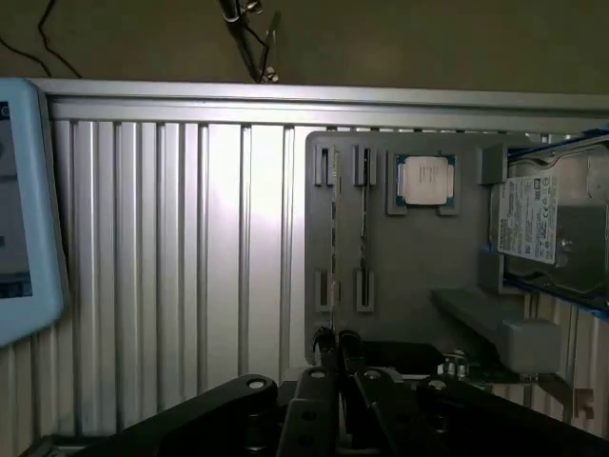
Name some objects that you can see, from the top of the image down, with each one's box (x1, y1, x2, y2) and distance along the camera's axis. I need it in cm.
1. light blue tablet device: [0, 79, 69, 347], 30.8 cm
2. gray plastic tray: [305, 131, 528, 353], 34.0 cm

